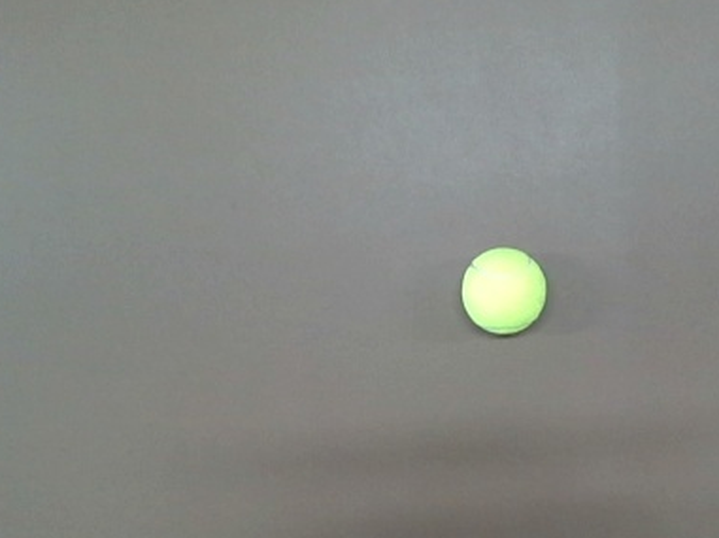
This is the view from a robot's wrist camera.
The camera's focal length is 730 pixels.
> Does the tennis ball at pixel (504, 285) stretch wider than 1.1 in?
yes
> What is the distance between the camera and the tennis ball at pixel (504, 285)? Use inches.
21.8 in
